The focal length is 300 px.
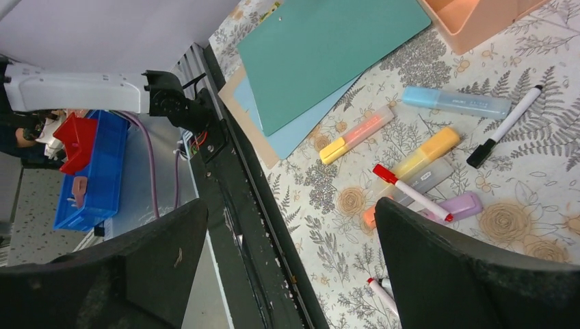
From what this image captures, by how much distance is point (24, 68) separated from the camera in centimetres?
45.7

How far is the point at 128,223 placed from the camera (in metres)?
0.75

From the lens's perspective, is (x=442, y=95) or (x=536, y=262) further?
(x=442, y=95)

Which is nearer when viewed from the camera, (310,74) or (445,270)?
(445,270)

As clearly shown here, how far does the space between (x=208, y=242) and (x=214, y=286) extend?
0.08m

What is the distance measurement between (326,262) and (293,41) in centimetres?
39.5

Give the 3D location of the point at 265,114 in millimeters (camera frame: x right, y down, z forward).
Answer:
(-51, -99, 546)

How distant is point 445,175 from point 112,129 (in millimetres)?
901

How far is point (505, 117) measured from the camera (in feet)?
1.04

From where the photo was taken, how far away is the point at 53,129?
1213 millimetres

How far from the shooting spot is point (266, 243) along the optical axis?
0.47 metres

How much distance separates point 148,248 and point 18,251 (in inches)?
93.95

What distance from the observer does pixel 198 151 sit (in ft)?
2.12

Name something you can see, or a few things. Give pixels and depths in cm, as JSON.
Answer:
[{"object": "red-capped marker", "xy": [410, 192], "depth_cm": 33.4}]

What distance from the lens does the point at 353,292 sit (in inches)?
14.37

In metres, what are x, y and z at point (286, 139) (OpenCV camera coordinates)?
(-0.011, -0.048, 0.504)

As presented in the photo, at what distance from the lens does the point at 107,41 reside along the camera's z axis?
742 mm

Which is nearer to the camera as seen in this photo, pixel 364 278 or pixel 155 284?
pixel 155 284
